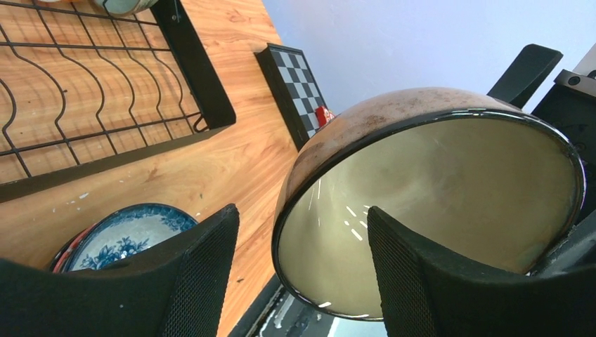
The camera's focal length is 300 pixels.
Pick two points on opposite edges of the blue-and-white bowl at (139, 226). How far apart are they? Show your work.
Actual span: about 7.6 cm
Edges: (70, 257), (178, 209)
Apparent span = sqrt((178 - 70)^2 + (257 - 209)^2) = 118 px
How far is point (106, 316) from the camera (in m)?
0.06
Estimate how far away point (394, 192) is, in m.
0.17
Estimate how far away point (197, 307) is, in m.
0.09
